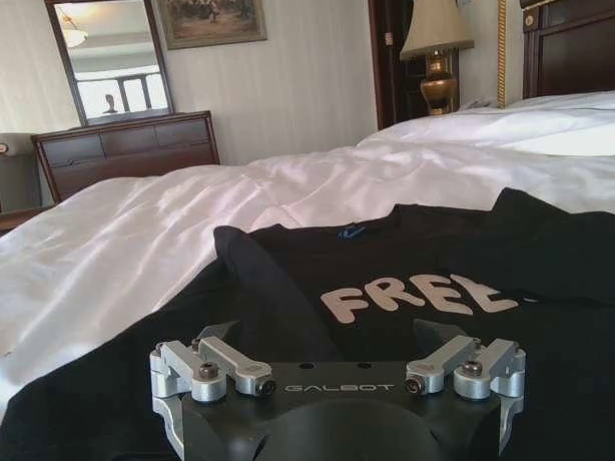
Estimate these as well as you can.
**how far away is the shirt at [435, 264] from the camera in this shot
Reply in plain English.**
From the look of it, the shirt at [435, 264] is 0.36 meters from the camera.

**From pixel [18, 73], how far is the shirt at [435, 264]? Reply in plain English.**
The shirt at [435, 264] lies at a distance from pixel [18, 73] of about 3.52 meters.

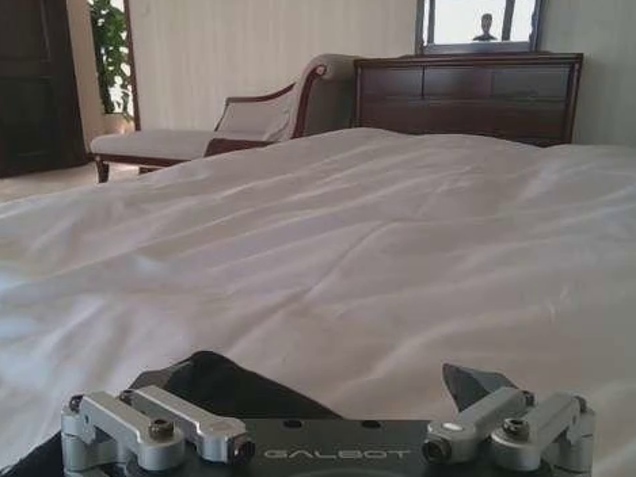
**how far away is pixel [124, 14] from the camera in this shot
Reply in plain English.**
From the look of it, pixel [124, 14] is 4.24 meters from the camera.

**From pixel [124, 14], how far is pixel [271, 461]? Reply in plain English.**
Pixel [271, 461] lies at a distance from pixel [124, 14] of about 4.78 meters.

